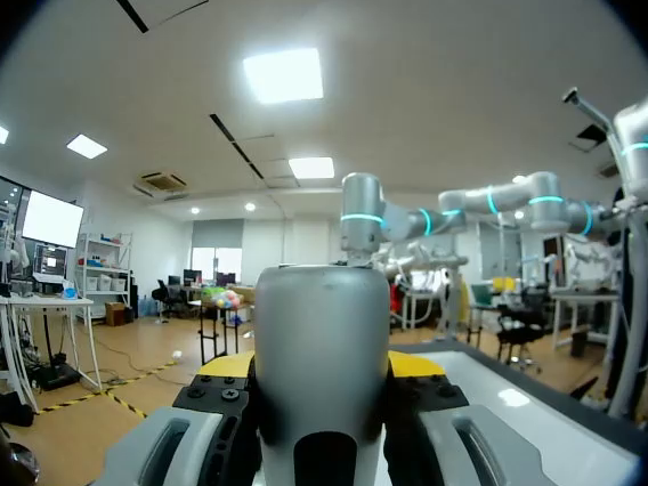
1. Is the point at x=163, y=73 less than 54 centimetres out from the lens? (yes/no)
No
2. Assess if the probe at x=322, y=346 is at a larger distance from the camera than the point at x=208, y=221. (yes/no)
No
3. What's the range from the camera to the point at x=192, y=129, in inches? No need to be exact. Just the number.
89
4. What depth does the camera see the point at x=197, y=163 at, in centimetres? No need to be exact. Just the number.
306
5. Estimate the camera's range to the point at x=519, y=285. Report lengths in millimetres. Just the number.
3819
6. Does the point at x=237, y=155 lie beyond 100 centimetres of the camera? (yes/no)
Yes
